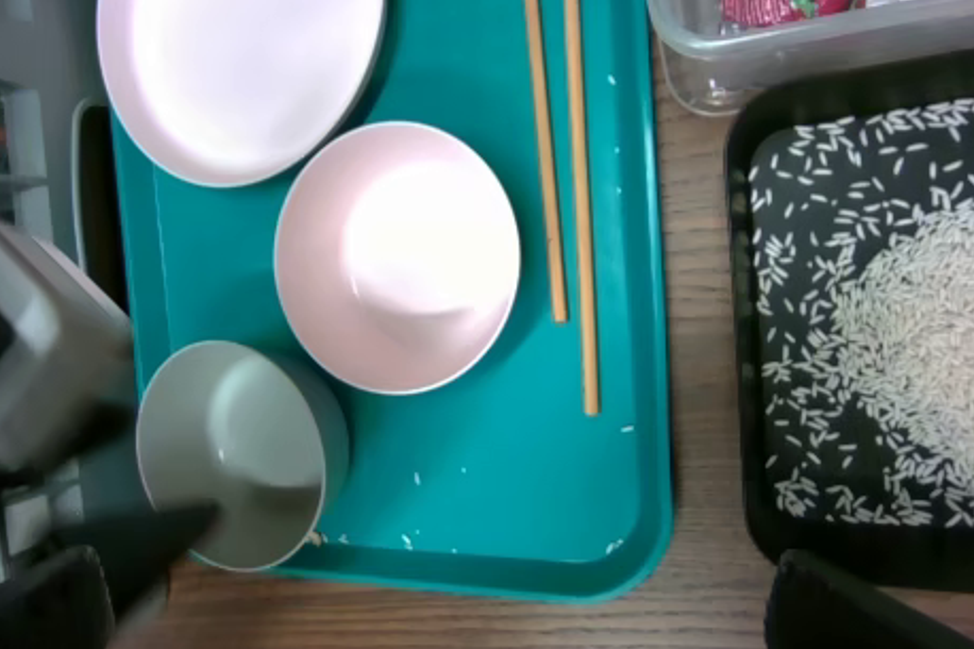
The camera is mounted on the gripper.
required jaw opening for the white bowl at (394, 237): 11.4 cm
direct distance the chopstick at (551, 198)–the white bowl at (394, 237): 8.1 cm
